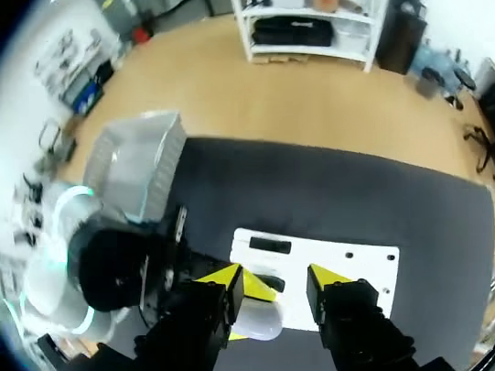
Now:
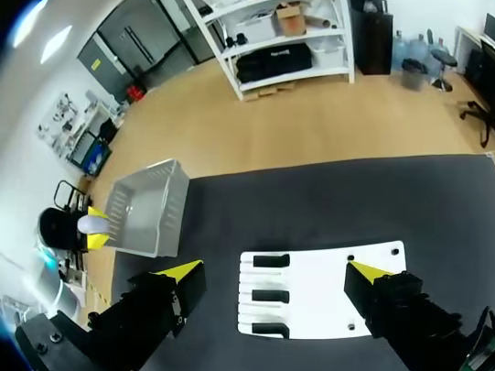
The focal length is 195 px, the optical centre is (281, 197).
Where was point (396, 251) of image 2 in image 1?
[392, 257]
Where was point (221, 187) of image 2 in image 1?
[223, 152]
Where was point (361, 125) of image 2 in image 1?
[366, 115]
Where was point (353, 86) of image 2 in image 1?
[367, 76]
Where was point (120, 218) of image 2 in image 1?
[103, 168]
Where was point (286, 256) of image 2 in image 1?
[288, 242]
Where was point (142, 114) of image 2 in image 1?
[143, 57]
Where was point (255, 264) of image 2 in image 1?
[252, 245]
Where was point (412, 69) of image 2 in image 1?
[430, 78]
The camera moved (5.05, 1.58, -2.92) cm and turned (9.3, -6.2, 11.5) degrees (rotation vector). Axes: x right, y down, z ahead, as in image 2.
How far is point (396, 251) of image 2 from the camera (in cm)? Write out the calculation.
In image 1: (392, 257)
Lens distortion: too large to triangulate
Depth ≈ 28.3 cm
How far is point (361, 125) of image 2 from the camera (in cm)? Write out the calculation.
In image 1: (366, 115)
Lens distortion: too large to triangulate
Depth ≈ 133.5 cm
